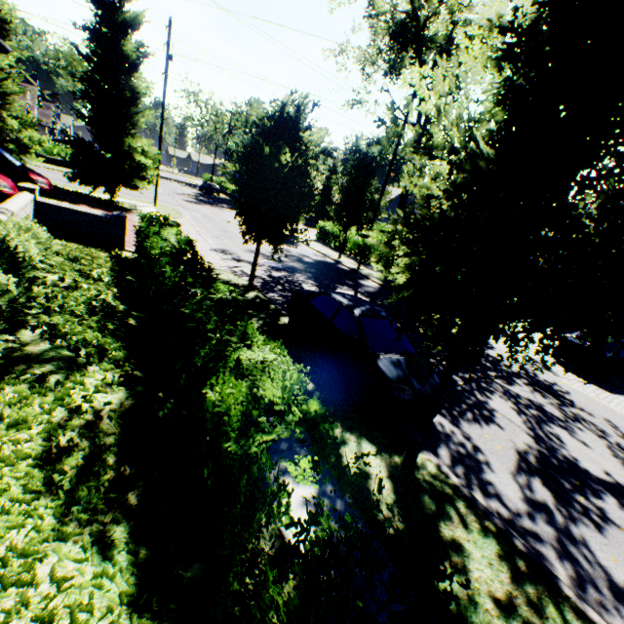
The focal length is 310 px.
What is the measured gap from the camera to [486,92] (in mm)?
3918

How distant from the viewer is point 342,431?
18.6 feet

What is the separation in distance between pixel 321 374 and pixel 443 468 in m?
3.05

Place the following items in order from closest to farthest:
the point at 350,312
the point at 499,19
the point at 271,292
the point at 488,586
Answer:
the point at 499,19 < the point at 488,586 < the point at 350,312 < the point at 271,292

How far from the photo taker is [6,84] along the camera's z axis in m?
15.1

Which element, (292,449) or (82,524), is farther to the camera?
(292,449)

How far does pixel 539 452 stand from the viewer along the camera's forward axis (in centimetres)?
686

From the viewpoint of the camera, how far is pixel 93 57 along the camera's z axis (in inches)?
679

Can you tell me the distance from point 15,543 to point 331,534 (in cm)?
241

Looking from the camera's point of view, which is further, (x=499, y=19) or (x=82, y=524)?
(x=499, y=19)

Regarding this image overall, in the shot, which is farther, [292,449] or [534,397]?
[534,397]

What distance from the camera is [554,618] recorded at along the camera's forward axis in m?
3.63

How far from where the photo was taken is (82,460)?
329 cm

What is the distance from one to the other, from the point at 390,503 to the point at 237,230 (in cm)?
2228

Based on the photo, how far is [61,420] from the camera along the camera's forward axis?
352 centimetres

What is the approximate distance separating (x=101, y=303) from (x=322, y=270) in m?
13.1

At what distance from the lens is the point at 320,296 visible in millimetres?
8258

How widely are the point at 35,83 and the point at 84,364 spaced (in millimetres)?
92355

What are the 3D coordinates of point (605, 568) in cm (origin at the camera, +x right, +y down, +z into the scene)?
(431, 376, 457)

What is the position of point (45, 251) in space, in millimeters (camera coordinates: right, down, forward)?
(-5492, -1255, 6426)

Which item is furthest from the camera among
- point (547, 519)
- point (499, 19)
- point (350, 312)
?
point (350, 312)

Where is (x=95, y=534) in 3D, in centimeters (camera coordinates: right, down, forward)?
(-193, 198, 277)

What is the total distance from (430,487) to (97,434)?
4806 mm
